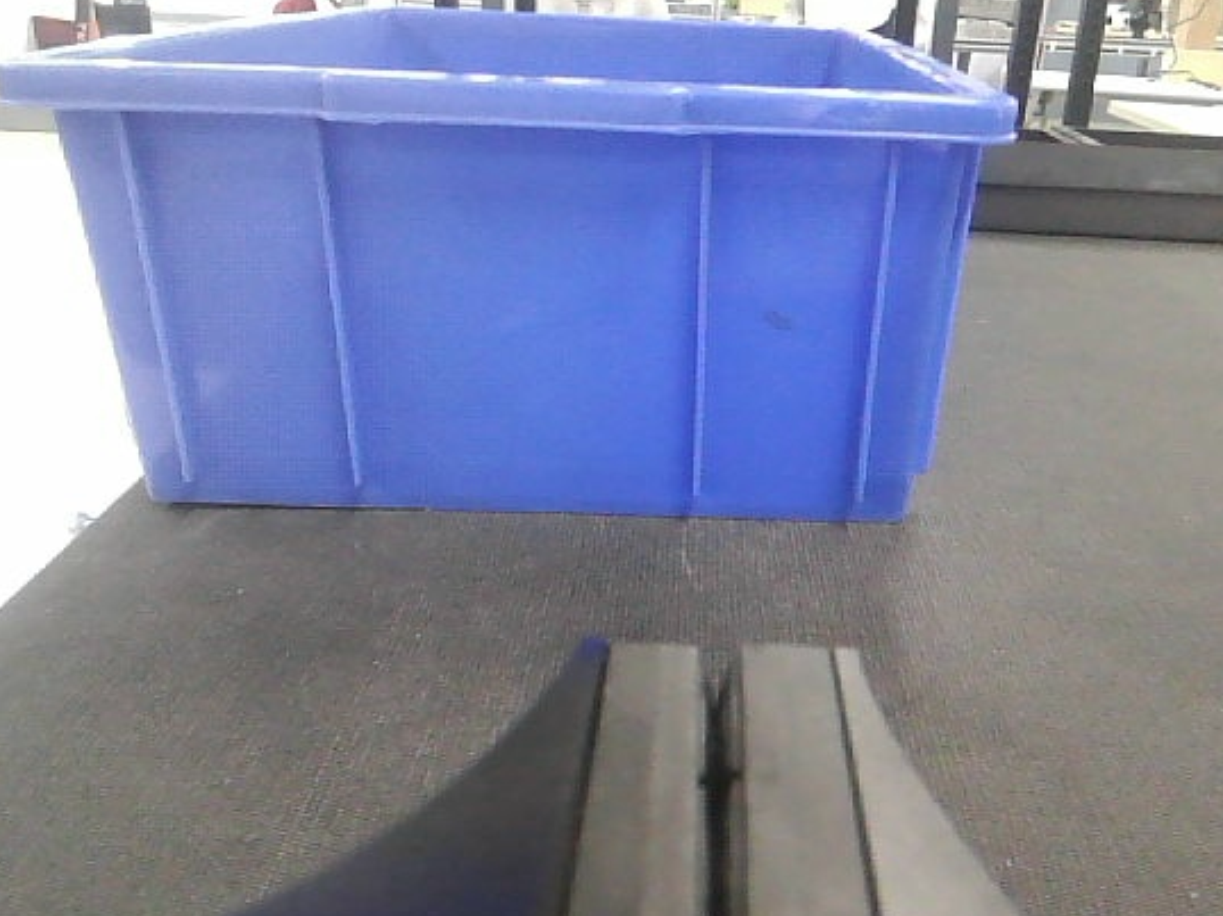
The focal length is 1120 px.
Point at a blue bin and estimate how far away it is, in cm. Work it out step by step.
Pixel: (517, 303)
Edges: (91, 249), (960, 271)
Size in the image = sqrt((960 - 91)**2 + (271 - 249)**2) = 869 px
True size ~ 32.2 cm
Distance = focal length * true size / size in the image = 1120 * 32.2 / 869 = 41.5 cm
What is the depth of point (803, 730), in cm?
9.9
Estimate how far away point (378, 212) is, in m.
0.40
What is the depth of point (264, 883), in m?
0.28
